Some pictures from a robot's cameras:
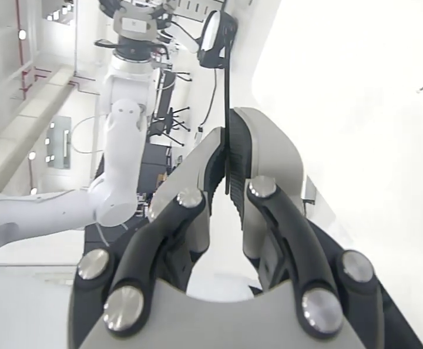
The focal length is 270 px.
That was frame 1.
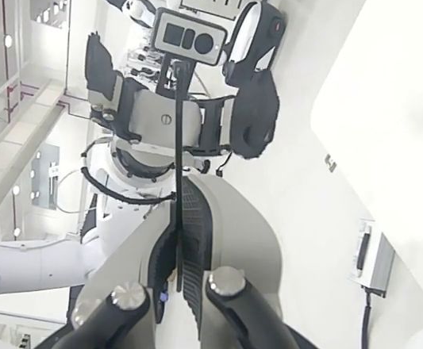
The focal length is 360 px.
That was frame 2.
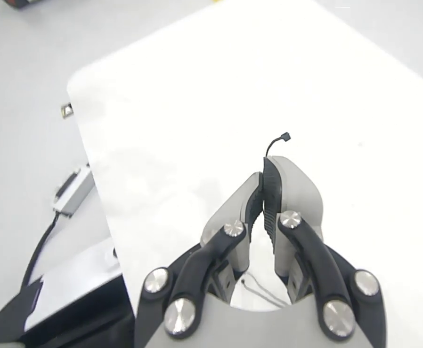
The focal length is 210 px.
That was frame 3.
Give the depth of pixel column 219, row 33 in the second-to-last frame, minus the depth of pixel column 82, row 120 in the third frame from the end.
-6.27 m.
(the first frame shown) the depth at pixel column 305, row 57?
0.48 m.
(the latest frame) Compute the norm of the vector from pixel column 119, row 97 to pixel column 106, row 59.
0.13 m.
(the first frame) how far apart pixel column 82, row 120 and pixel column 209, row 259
5.42 m.
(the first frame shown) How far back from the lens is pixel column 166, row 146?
5.02 m.
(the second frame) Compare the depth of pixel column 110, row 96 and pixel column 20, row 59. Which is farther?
Pixel column 20, row 59.
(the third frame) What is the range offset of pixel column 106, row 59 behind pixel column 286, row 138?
0.23 m.
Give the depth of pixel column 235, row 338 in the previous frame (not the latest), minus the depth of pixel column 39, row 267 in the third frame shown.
-1.17 m.
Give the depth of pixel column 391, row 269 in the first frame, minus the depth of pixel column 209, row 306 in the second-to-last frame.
0.23 m.
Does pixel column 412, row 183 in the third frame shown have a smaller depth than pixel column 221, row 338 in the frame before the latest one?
No.
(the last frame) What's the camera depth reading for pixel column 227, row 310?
0.06 m.
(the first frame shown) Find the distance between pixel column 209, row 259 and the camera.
2.84 m.
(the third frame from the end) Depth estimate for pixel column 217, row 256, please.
2.65 m.
